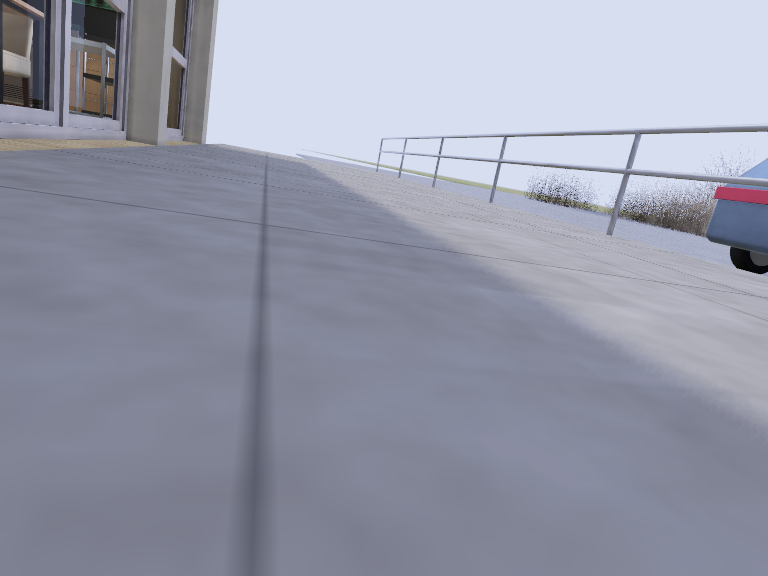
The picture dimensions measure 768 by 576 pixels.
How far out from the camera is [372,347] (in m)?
0.55

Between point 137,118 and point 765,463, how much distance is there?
461.4cm

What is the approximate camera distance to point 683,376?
652mm

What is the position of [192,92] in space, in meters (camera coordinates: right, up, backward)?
(-2.622, 2.676, -6.773)

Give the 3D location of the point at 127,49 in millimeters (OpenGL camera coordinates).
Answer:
(-2009, 1868, -3874)

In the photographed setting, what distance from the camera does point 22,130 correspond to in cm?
235.7

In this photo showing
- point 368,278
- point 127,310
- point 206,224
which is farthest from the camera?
point 206,224

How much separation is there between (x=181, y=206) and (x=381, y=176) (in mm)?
6783

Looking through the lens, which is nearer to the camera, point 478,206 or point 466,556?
point 466,556

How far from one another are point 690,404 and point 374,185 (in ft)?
13.05

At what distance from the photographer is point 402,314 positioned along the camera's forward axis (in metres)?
0.69

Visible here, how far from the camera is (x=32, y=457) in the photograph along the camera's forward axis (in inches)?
11.16

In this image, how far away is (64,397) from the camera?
34.7cm

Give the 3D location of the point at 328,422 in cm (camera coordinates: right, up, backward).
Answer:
(-4.3, -10.3, -37.9)

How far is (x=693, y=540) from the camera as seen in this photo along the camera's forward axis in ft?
1.05

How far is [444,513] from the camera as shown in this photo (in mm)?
301

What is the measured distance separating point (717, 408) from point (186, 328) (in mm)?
590

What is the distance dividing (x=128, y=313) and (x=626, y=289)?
1.17 meters

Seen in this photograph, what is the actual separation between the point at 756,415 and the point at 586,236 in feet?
8.41

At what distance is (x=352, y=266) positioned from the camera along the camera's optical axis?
940mm

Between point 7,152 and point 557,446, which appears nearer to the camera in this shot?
point 557,446

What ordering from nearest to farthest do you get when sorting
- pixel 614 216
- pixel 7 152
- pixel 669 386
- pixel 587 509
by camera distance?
1. pixel 587 509
2. pixel 669 386
3. pixel 7 152
4. pixel 614 216

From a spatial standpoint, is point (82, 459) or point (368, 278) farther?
point (368, 278)
